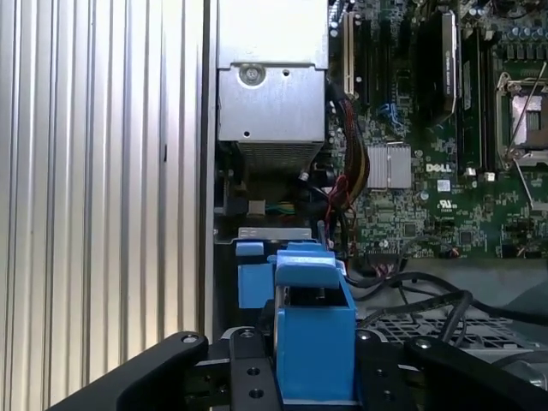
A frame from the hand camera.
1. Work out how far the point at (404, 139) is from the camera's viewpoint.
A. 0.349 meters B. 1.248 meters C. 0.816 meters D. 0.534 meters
A
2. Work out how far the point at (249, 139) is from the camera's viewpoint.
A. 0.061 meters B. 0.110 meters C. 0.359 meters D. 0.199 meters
D
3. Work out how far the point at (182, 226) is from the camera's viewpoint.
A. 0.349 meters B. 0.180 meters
A
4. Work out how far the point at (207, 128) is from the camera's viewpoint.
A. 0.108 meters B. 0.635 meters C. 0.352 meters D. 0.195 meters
D
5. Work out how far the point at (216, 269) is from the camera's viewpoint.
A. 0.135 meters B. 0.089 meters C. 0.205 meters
C
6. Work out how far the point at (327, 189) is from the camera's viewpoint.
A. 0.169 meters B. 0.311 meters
B
